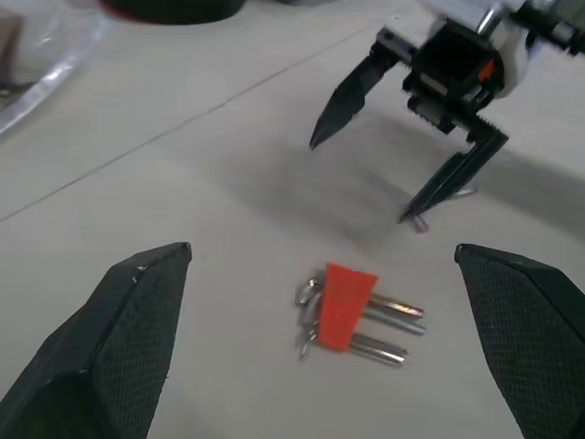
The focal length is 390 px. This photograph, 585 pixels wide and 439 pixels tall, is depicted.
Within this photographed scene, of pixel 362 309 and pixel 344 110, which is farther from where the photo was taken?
pixel 344 110

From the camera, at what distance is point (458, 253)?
0.102 m

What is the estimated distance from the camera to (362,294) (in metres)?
0.208

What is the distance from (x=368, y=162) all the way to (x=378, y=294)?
0.117 metres

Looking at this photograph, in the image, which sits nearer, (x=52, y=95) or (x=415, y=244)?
(x=415, y=244)

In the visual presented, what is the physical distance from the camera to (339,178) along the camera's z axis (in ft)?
0.915

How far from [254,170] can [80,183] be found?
4.47 inches

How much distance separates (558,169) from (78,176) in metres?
0.366

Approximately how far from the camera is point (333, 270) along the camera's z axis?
0.706ft

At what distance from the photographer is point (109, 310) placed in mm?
63

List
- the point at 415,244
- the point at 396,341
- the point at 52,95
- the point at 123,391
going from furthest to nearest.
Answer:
the point at 52,95
the point at 415,244
the point at 396,341
the point at 123,391

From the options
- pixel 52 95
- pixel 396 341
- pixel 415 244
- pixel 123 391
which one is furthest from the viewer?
pixel 52 95

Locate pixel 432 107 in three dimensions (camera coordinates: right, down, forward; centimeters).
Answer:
(8.5, -6.8, 23.7)

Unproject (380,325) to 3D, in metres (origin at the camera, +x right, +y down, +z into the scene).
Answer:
(0.046, 0.055, 0.202)

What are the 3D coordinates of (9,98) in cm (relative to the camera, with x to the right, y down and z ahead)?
(-20.5, -8.8, 27.8)

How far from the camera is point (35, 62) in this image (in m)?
0.290

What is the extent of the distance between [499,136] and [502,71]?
0.128ft

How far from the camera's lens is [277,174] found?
0.900 ft

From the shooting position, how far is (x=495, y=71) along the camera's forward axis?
22.1 centimetres

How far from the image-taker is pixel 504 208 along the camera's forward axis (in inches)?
10.88

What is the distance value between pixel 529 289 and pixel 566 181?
0.299 meters

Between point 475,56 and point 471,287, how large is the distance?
0.161 m
